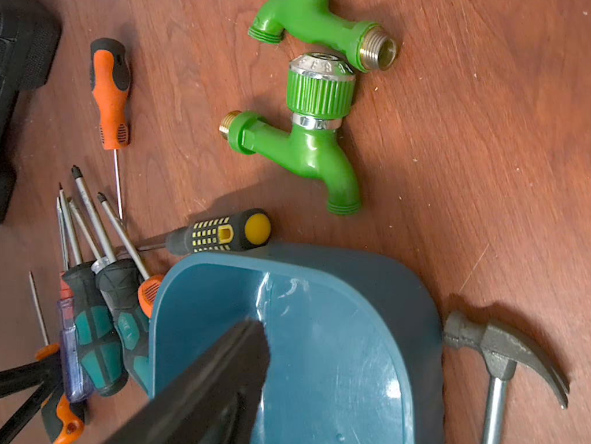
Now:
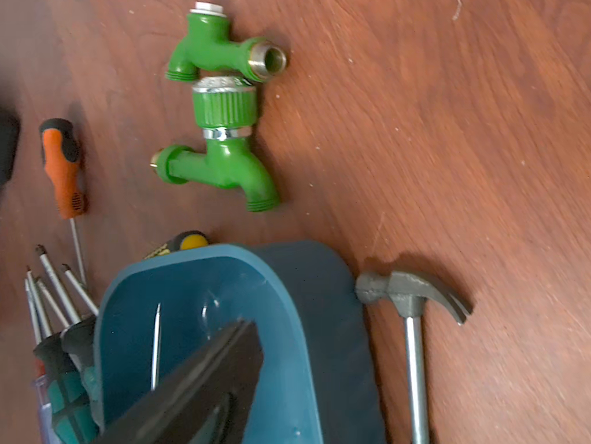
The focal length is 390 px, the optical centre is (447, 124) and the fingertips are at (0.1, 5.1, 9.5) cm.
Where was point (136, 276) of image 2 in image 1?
[208, 267]
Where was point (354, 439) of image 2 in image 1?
out of view
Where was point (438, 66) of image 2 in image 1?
[586, 114]
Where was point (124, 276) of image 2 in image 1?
[193, 262]
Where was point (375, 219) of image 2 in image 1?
[471, 256]
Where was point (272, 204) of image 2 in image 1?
[355, 209]
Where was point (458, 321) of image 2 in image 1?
[559, 401]
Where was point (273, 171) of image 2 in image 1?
[359, 171]
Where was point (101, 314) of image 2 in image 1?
[160, 292]
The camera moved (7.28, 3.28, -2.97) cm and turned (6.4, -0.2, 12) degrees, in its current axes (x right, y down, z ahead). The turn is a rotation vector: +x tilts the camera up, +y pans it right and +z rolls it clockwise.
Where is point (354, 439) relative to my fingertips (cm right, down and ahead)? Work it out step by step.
Same point in image 1: out of view, so can't triangulate
Depth ~ 19.0 cm
Right of the camera ~ -4.5 cm
Down from the camera ~ 14.3 cm
Offset = (right, down, depth) - fingertips = (-4.5, 14.3, 19.0) - (0.1, 5.1, 9.5) = (-4.6, 9.2, 9.5) cm
If I closed now, would that point be between the fingertips? no
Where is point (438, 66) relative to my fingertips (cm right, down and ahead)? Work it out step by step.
Same point in image 1: (586, 114)
Lens distortion: small
With the camera's turn undone = (586, 114) rotated by (-6.4, 0.2, -12) degrees = (587, 128)
Disparity in x = 587 - 438 = 149 px
Pixels from centre = 587 - 447 = 140 px
Depth = (focal length * move right - pixels from centre * move ahead) / disparity = (390 * 7.28 - 140 * (-2.97)) / 149 = (2839.2 - (-415.8)) / 149 = 3255 / 149 = 21.8 cm
Right of the camera ~ -0.5 cm
Down from the camera ~ -3.0 cm
Offset = (right, down, depth) - fingertips = (-0.5, -3.0, 21.8) - (0.1, 5.1, 9.5) = (-0.6, -8.1, 12.3) cm
If I closed now, would that point be between the fingertips? no
